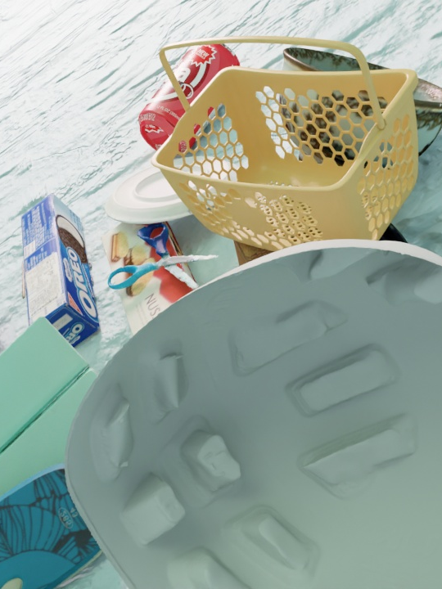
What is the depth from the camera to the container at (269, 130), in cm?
57.6
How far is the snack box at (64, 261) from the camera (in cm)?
87.1
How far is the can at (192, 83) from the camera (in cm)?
92.6
